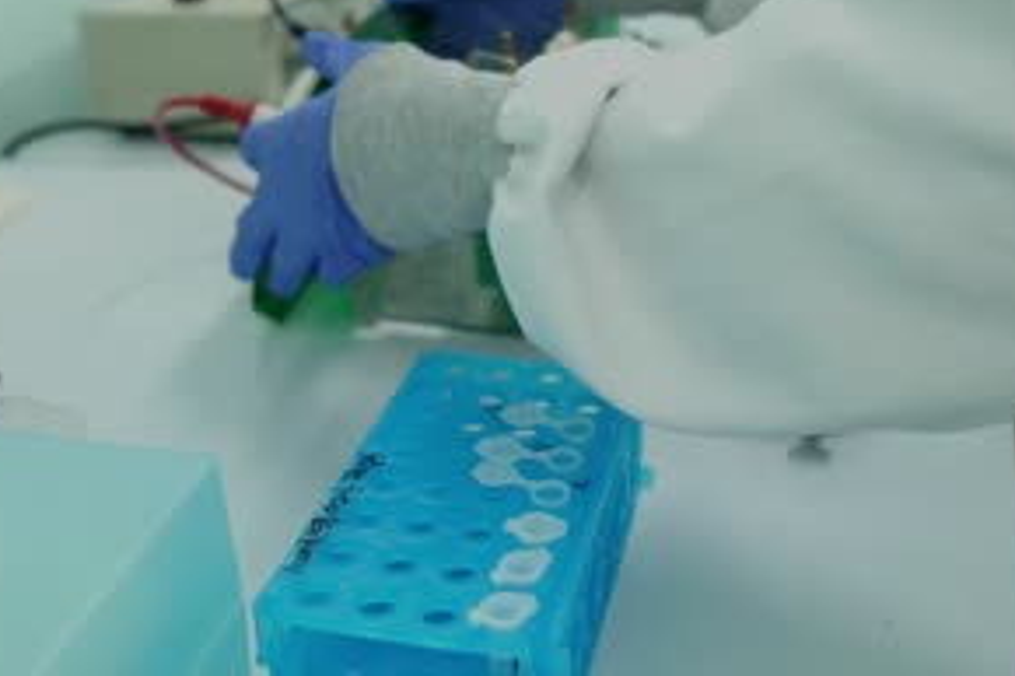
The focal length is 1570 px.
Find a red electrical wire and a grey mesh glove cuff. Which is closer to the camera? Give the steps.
Red electrical wire: pixel (204, 110), depth ~ 100.8 cm
Grey mesh glove cuff: pixel (418, 148), depth ~ 68.6 cm
Compare the depths: 68.6 < 100.8
Answer: grey mesh glove cuff
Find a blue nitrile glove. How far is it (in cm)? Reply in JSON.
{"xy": [302, 190], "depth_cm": 73.6}
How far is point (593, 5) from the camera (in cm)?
105.7
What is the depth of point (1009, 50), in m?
0.571
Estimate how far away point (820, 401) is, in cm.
58.7
